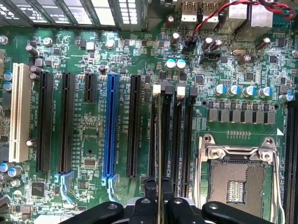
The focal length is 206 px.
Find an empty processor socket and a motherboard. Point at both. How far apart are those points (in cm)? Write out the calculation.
Empty processor socket: pixel (237, 182), depth ≈ 18.4 cm
Motherboard: pixel (85, 130), depth ≈ 18.9 cm
Offset across the image ≈ 14.7 cm
Depth offset = 18.9 - 18.4 = 0.5 cm
Straight-line distance = sqrt(offset across the image^2 + depth offset^2) = sqrt(14.7^2 + 0.5^2) = 14.7 cm
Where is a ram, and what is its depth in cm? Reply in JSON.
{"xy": [160, 135], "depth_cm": 18.3}
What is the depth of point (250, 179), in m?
0.184
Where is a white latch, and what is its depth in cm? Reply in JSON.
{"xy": [157, 89], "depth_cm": 17.1}
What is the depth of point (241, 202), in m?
0.184
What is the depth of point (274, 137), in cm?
18.5
